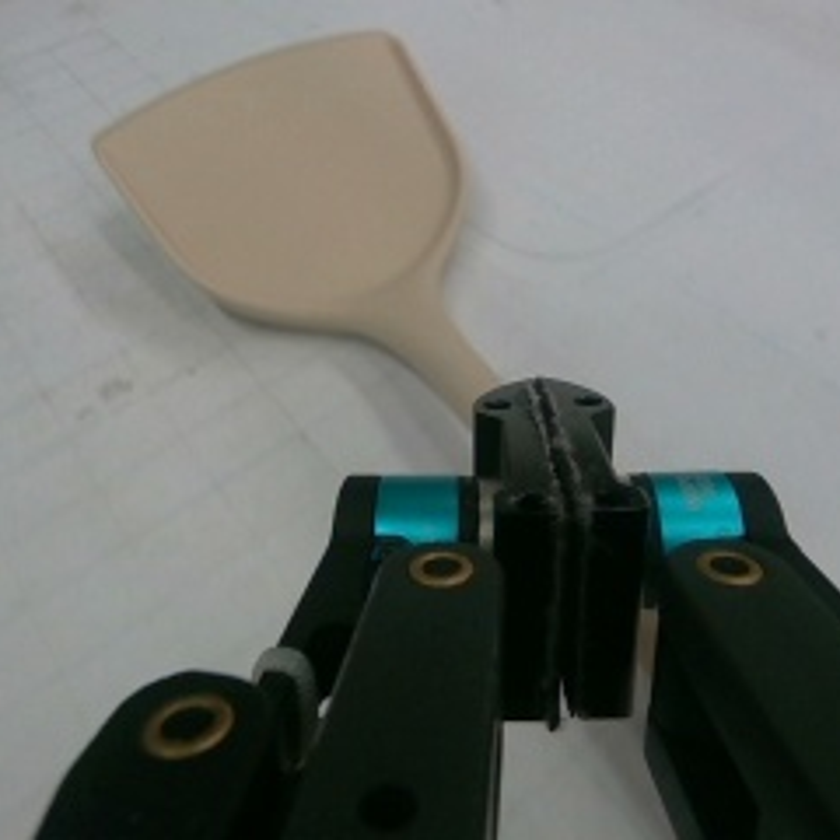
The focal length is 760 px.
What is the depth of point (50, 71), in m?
0.317
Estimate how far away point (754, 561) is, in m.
0.069
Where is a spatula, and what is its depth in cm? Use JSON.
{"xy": [285, 166], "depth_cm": 22.4}
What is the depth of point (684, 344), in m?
0.197
